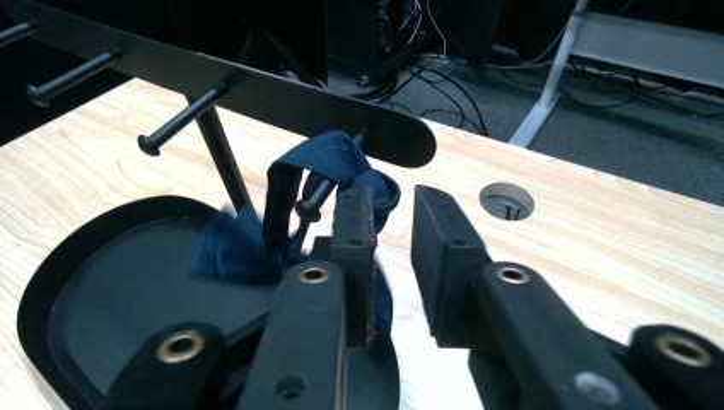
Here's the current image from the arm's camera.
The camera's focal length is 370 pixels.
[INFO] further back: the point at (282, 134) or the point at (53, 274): The point at (282, 134)
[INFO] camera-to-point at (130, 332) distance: 27.4 centimeters
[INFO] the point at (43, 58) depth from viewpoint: 79.0 centimeters
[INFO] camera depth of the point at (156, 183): 38.9 centimeters
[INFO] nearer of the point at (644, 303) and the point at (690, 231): The point at (644, 303)
